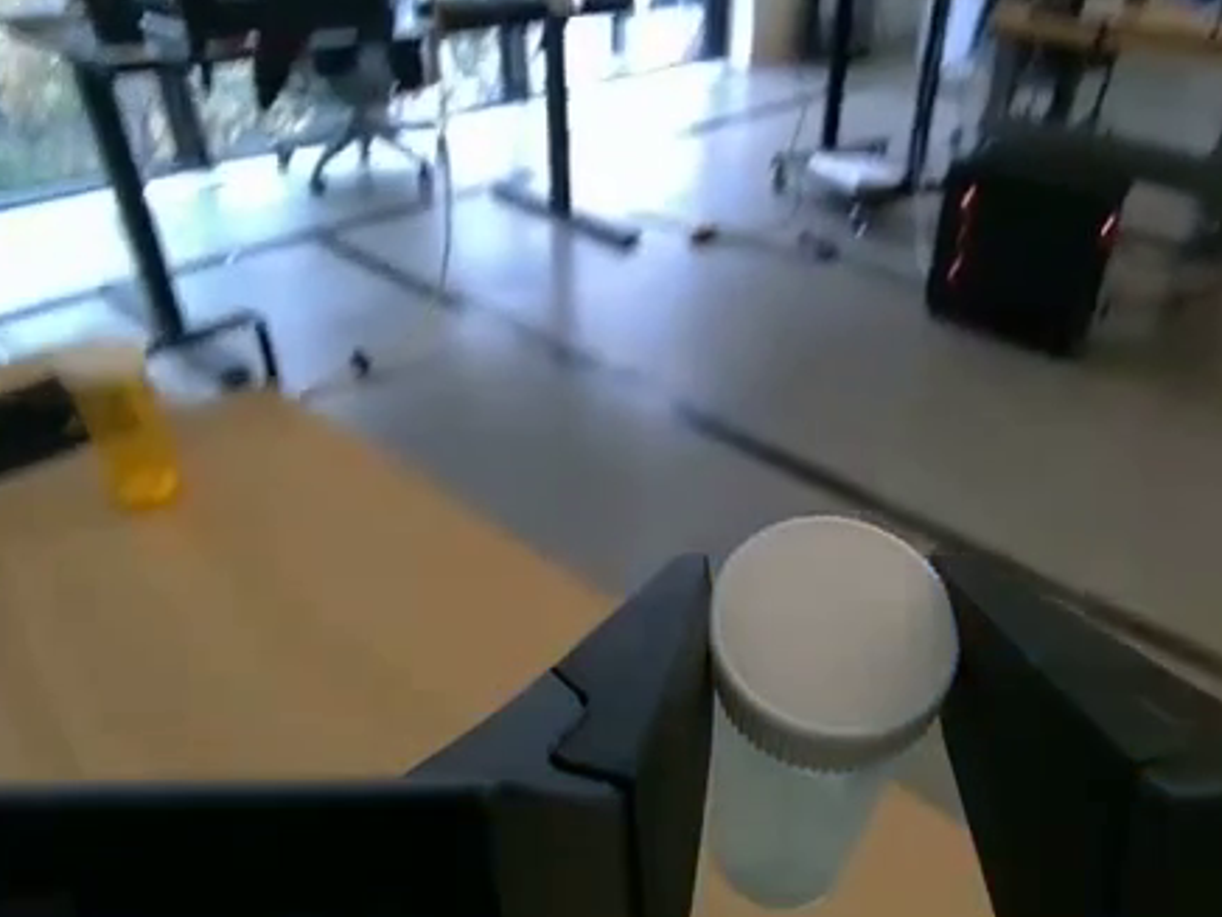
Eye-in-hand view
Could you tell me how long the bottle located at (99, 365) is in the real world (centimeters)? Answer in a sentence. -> Lengthwise, the bottle located at (99, 365) comes in at around 6.3 cm.
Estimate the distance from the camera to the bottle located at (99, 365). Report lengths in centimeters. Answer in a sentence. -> Looking through the camera, the bottle located at (99, 365) is about 30.6 cm away.
